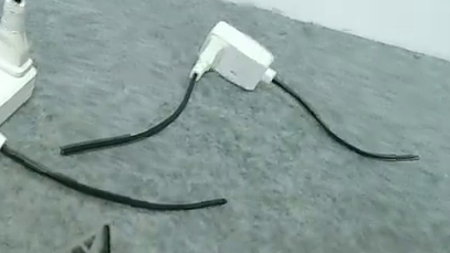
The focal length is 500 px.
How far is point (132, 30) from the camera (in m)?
0.368
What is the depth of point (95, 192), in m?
0.233
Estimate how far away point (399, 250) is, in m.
0.315
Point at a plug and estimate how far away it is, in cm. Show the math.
Position in the image: (230, 52)
Edge pixels: (203, 45), (266, 82)
Span in pixels = √((266 - 203)² + (82 - 45)²) = 73 px
Physical span ≈ 5.6 cm
Depth = focal length × physical span / span in pixels = 500 × 5.6 / 73 = 38.4 cm
